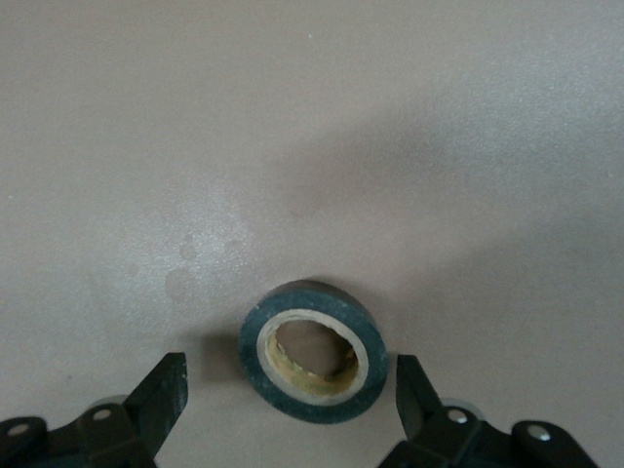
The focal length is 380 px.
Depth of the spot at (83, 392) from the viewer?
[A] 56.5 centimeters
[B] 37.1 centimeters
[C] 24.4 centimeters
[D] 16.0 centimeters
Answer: D
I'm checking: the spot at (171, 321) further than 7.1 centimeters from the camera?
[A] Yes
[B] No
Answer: A
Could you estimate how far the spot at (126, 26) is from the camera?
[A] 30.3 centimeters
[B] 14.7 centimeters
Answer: B
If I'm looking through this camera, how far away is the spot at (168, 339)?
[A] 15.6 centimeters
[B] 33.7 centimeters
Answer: A
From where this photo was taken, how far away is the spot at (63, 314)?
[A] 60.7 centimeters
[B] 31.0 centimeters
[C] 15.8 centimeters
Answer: C
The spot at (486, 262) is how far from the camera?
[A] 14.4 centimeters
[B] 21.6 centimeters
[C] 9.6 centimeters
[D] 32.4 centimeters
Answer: A
